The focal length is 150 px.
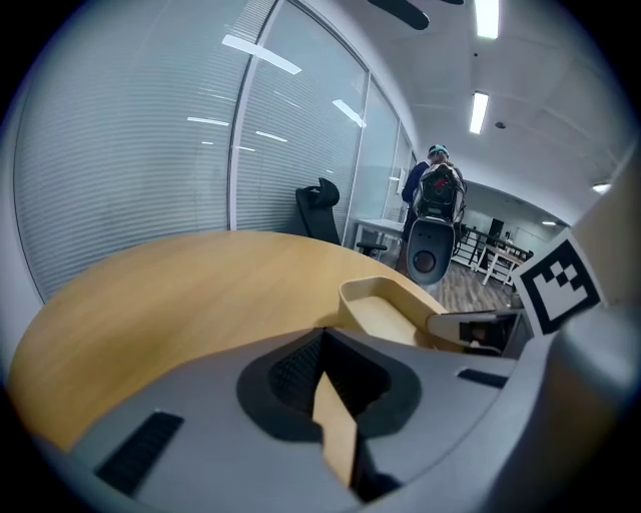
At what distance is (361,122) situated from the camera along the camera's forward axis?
1094 mm

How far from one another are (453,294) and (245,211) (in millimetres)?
2530

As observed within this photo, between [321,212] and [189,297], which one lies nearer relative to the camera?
[189,297]

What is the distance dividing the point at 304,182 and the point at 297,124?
368 millimetres

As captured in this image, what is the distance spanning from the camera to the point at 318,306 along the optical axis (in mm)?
271

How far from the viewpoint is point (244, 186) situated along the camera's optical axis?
674 mm

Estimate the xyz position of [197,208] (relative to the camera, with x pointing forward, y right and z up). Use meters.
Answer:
(0.548, -0.550, 0.220)

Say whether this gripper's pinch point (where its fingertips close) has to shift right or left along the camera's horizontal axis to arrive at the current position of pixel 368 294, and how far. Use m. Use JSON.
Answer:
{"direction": "right", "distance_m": 0.077}

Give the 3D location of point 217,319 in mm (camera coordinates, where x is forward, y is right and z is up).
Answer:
(198, -160, -94)

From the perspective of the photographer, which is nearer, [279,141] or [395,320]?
[395,320]

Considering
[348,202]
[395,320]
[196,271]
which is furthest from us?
[348,202]

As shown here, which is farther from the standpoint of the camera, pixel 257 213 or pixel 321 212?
pixel 321 212

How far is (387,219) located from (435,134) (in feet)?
9.027

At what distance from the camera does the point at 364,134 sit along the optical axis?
46.65 inches

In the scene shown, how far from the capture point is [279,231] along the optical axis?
0.944m

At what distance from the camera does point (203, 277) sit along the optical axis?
0.284m

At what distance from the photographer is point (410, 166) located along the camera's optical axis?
8.447 feet

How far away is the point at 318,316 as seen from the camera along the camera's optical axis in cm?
24.7

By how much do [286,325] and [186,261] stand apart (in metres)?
0.336

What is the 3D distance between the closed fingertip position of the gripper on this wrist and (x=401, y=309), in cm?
18.0

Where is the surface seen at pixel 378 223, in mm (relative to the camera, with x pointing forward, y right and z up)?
(1515, 596, 361)

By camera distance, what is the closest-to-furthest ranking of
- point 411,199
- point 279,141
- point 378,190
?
point 279,141 < point 411,199 < point 378,190

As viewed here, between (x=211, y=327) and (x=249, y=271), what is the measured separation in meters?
0.175

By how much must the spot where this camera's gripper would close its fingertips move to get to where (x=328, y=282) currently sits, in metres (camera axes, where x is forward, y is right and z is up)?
(0.243, 0.008, -0.003)

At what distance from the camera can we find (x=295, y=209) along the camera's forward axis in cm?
98.1

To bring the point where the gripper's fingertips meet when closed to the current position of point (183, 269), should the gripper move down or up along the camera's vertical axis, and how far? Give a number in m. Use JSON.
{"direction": "up", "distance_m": 0.027}

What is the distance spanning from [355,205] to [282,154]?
37.03 inches
